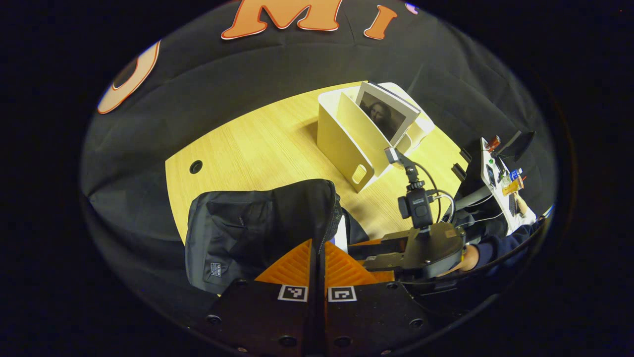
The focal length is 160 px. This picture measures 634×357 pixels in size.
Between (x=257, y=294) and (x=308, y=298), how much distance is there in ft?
0.087

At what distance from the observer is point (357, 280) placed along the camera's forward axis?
8.0cm

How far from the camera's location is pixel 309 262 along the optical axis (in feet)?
0.334

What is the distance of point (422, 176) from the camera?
0.512 metres

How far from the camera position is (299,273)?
8.8 centimetres

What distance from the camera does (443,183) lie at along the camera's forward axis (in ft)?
1.615

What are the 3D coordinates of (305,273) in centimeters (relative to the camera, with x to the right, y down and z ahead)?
(-0.7, 6.8, 8.8)

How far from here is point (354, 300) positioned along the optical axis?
0.185 feet

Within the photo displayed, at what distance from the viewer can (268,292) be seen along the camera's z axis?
0.200 ft

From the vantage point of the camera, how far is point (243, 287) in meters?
0.062

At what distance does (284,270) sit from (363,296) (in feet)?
0.181

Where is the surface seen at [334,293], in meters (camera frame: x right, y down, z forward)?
(0.010, 0.066, 0.063)

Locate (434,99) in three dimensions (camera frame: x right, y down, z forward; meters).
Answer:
(0.676, -0.535, 0.588)

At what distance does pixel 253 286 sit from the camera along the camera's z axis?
6.4 centimetres

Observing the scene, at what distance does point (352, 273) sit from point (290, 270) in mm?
42
